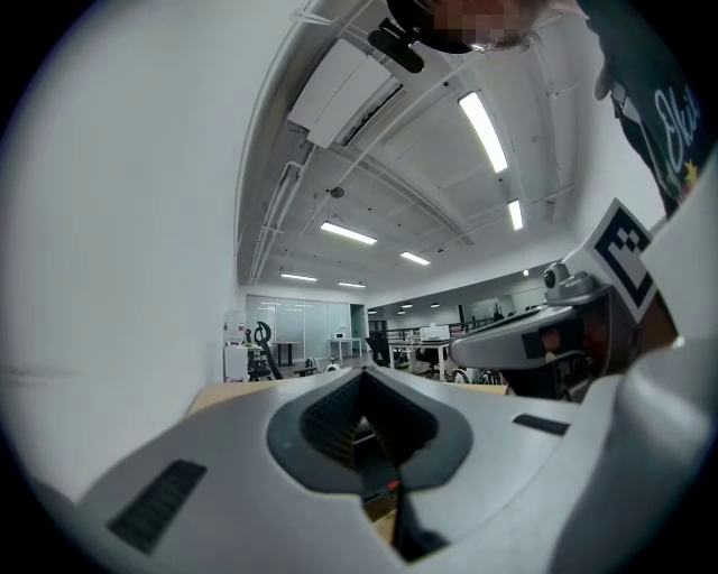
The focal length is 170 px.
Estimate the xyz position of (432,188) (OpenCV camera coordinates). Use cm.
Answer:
(130.5, -179.3, 270.4)

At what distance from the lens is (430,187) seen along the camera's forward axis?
2675 mm

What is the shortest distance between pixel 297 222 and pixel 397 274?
3701 mm

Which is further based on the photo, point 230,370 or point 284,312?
point 284,312

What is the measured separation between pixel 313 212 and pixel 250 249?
230.7cm

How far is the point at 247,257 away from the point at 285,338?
271.8 cm

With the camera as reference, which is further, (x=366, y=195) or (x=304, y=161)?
(x=366, y=195)

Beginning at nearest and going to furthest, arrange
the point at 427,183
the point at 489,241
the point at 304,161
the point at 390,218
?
the point at 304,161, the point at 427,183, the point at 390,218, the point at 489,241

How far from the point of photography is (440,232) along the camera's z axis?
423.8 centimetres

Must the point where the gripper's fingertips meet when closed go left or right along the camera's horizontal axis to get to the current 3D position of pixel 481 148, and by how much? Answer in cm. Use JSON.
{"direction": "right", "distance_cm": 180.6}

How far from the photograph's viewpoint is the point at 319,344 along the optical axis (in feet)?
16.698

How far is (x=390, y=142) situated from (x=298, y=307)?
4822mm

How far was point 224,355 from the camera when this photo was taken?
1.678m

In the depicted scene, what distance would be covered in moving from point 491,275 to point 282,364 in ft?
22.344

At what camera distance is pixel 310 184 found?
2602 millimetres

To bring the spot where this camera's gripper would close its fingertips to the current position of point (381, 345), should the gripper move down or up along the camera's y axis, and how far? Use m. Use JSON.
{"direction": "down", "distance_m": 1.129}

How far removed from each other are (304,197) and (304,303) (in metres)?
3.321

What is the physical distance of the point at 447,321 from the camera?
19.627ft

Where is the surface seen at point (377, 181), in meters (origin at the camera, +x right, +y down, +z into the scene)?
(0.284, -1.827, 2.631)

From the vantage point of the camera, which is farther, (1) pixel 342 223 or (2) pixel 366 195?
(1) pixel 342 223

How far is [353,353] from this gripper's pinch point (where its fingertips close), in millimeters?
5675

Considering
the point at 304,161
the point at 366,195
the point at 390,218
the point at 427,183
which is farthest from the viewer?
the point at 390,218

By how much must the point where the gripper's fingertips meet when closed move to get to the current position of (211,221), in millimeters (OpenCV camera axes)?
(-800, -400, 579)

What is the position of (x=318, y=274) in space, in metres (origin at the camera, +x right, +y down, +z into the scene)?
(-1.462, -0.429, 5.634)

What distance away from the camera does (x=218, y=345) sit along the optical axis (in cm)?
136.1

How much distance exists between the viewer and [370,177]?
2556 millimetres

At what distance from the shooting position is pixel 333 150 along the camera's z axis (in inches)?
74.86
